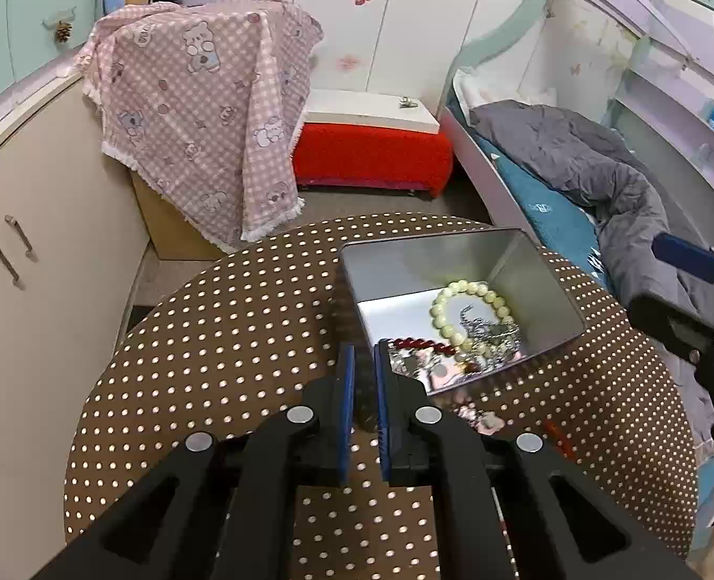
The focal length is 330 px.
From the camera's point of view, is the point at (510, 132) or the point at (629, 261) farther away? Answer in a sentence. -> The point at (510, 132), it's more distant.
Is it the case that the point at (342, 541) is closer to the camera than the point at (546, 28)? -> yes
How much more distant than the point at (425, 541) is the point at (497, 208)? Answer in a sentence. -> The point at (497, 208) is farther by 89.8 centimeters.
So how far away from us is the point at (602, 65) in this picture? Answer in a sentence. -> I'd say 111.2 centimeters.
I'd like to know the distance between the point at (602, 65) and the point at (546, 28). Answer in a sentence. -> That's roughly 46.7 centimeters.
